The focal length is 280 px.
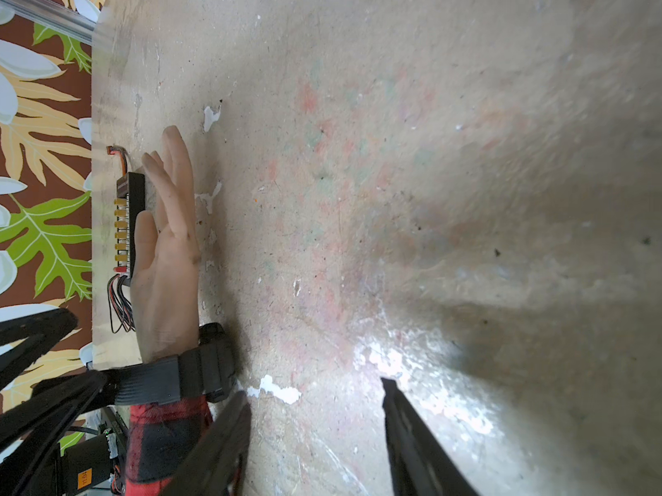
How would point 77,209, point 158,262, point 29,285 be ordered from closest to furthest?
point 158,262, point 29,285, point 77,209

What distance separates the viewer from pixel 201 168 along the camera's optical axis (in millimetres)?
251

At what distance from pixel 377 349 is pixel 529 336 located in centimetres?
6.0

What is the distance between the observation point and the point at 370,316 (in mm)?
138

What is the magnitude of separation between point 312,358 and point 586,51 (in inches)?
6.44

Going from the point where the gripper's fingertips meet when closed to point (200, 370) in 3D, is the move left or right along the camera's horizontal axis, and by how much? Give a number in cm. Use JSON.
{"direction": "left", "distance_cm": 8.6}

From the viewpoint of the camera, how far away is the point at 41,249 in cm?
57.2

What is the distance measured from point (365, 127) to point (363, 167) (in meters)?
0.018

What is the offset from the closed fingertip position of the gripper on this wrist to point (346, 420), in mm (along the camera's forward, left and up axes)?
(52, -13, -34)

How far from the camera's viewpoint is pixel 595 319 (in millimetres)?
89

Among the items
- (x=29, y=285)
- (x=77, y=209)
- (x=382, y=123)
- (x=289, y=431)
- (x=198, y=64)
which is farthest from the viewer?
(x=77, y=209)

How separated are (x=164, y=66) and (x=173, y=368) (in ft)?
1.020

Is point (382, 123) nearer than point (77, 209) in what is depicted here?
Yes

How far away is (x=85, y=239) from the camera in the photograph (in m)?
0.629

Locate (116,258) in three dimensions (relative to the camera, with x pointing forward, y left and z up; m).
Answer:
(0.358, 0.289, -0.013)

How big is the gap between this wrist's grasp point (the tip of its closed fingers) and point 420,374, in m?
0.051

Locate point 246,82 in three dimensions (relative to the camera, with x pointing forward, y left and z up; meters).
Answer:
(0.204, 0.064, 0.115)

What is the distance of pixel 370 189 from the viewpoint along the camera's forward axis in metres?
0.137

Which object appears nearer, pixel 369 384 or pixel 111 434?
pixel 369 384

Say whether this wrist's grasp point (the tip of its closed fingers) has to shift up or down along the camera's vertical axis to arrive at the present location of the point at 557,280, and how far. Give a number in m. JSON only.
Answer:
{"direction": "up", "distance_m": 0.041}

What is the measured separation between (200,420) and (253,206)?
0.481ft

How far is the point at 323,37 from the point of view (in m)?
0.156

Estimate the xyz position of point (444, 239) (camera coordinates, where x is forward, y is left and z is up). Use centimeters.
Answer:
(11.6, -4.5, 0.3)

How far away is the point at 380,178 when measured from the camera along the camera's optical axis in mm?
134

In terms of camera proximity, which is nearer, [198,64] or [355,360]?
[355,360]

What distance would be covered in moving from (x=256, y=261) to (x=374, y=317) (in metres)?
0.099

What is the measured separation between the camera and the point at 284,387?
0.590 feet
